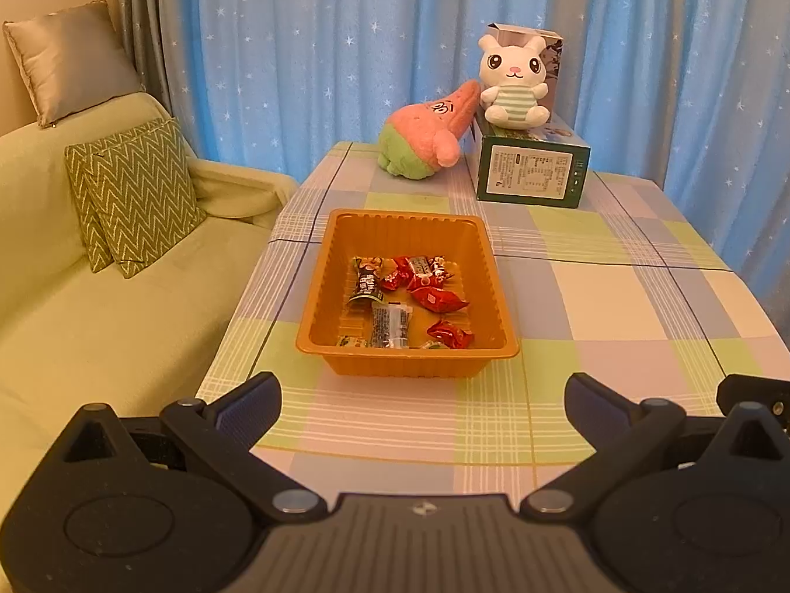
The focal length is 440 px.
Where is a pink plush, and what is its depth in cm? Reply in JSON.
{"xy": [420, 136], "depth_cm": 80.0}
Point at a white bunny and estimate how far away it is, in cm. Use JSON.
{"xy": [511, 70], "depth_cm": 71.3}
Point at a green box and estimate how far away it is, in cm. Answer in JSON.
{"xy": [540, 165], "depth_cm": 76.4}
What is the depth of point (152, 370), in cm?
81.8
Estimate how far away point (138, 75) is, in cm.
124.6
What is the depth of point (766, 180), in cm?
91.2
